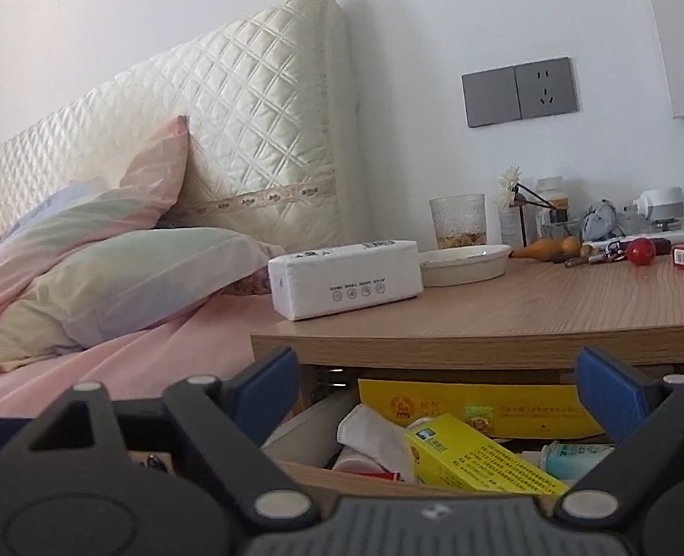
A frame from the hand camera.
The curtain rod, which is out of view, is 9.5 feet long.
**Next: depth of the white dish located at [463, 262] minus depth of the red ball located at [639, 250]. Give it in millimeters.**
The range offset of the white dish located at [463, 262] beyond the red ball located at [639, 250] is 73 mm.

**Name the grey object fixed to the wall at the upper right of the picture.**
A wall switch and socket panel

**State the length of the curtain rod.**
9.5 feet

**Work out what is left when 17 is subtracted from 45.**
28

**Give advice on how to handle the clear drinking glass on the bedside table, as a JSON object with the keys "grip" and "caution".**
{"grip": "Hold it gently but securely around the sides and keep it upright", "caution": "It may break if squeezed or dropped, and any contents could spill"}

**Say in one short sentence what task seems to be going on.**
A gripper seems to be working at an open bedside table drawer, perhaps to take out or put away an item.

